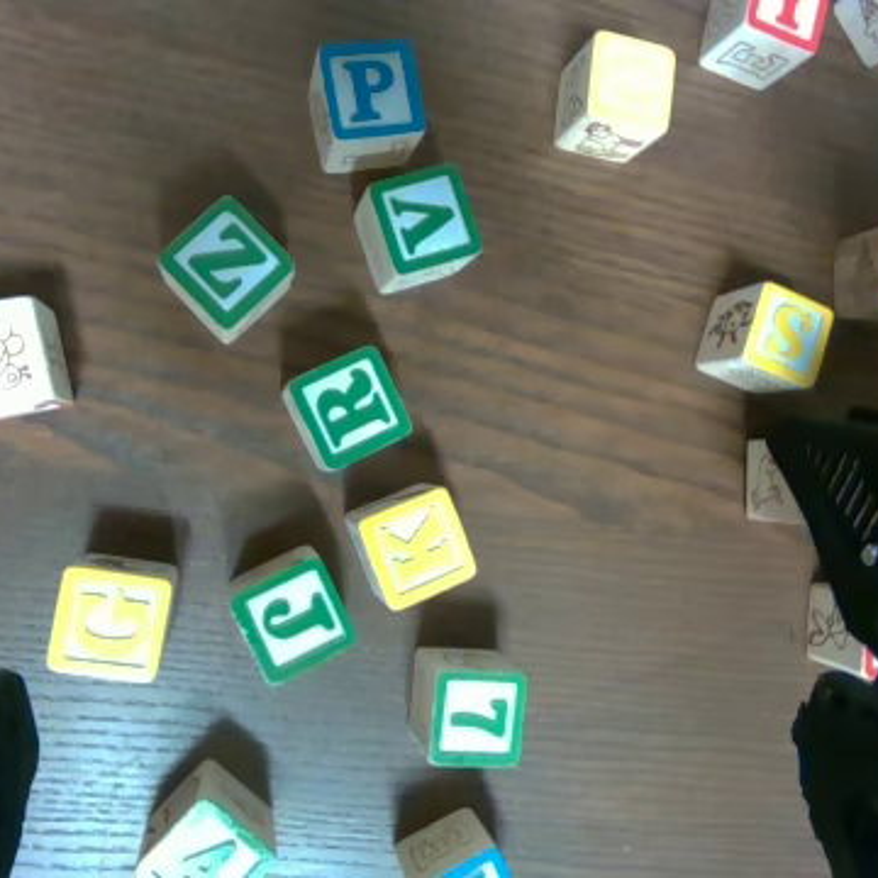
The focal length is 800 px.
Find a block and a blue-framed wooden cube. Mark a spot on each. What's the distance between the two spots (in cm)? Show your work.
Block: pixel (618, 76), depth ≈ 26.2 cm
Blue-framed wooden cube: pixel (364, 93), depth ≈ 24.3 cm
Offset across the image ≈ 8.4 cm
Depth offset = 26.2 − 24.3 = 1.9 cm
Distance = √(offset across the image² + depth offset²) = √(8.4² + 1.9²) = 8.6 cm
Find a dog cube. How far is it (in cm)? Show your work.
Pixel: (467, 684)
Edges: (463, 766), (473, 651)
Apparent size = √((473 − 463)² + (766 − 651)²) = 115 px
Actual size ≈ 3.5 cm
Distance = focal length × actual size ÷ apparent size = 800 × 3.5 ÷ 115 = 24.3 cm
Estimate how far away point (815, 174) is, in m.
0.312
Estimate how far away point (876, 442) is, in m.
0.233
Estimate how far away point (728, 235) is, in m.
0.303
